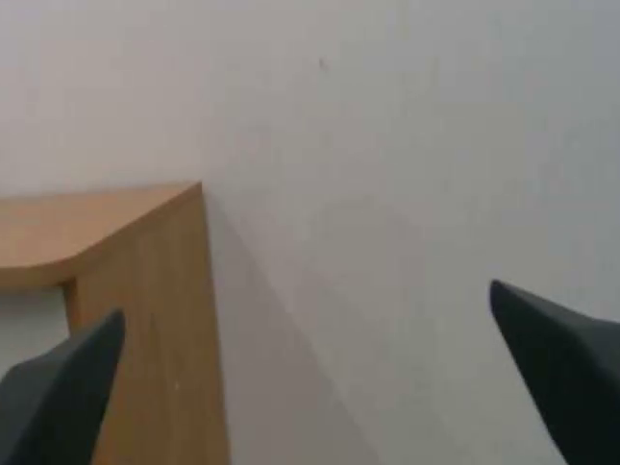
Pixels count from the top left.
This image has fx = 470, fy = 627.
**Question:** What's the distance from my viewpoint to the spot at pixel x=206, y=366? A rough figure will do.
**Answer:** ~63 cm.

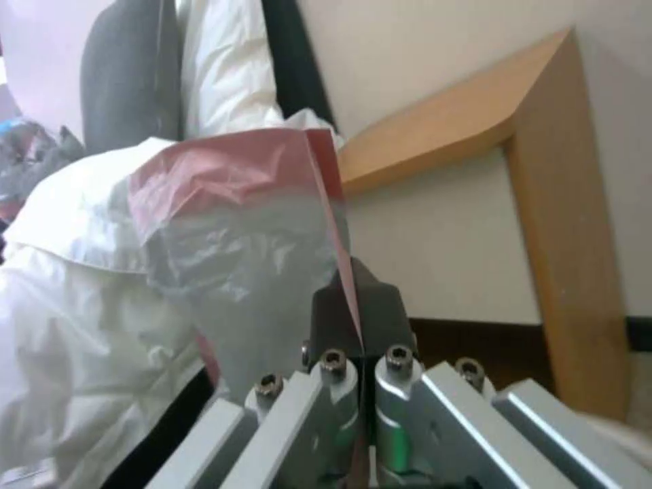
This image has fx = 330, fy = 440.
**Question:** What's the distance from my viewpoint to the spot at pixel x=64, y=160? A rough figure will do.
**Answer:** ~57 cm.

